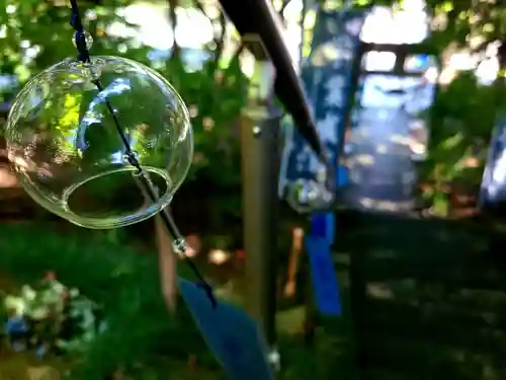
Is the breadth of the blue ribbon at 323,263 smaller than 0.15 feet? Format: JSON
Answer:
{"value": true}
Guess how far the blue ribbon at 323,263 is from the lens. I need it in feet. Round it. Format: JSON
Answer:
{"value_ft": 5}
